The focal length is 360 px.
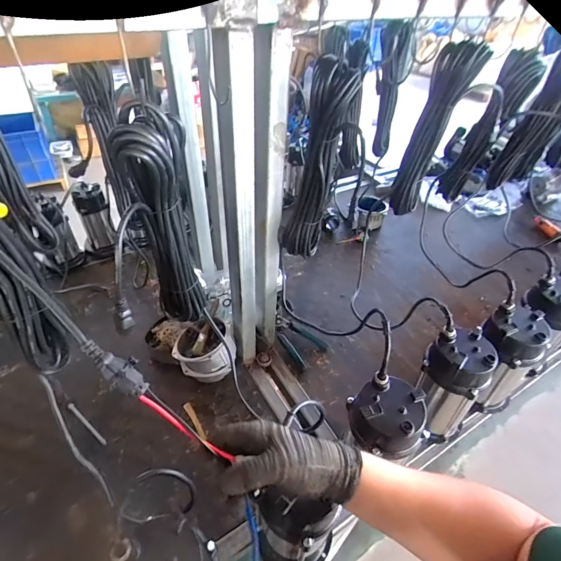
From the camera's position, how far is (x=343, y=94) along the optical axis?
522 millimetres

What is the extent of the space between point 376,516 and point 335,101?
0.55 meters

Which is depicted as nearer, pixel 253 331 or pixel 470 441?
pixel 253 331

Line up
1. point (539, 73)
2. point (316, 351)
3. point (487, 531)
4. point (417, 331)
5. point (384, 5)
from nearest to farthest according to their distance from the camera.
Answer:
point (487, 531) < point (384, 5) < point (539, 73) < point (316, 351) < point (417, 331)

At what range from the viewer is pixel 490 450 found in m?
1.64

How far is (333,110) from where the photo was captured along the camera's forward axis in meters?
0.54

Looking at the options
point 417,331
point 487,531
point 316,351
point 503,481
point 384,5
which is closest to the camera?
point 487,531

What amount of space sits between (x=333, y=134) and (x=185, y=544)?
61.0cm

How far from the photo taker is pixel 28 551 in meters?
0.62

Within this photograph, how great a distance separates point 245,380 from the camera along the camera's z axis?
2.965 feet

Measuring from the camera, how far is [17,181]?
0.67 metres

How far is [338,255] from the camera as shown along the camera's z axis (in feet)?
4.31

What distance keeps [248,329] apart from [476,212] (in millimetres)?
1231

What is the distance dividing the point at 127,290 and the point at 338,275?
693 mm

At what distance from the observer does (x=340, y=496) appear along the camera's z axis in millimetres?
400

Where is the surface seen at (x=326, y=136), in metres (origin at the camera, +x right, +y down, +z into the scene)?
(0.073, -0.227, 0.566)

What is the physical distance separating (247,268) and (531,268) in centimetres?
107.7

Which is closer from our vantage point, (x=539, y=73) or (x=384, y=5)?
(x=384, y=5)

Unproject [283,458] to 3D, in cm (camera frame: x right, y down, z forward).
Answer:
(0.3, 18.5, 37.4)

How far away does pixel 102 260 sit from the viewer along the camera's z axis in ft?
3.87

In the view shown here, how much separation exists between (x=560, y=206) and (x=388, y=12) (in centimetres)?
139.1

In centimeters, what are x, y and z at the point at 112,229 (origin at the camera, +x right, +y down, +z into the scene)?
(-55.9, -17.0, 119.0)

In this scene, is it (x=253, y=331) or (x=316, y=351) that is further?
(x=316, y=351)
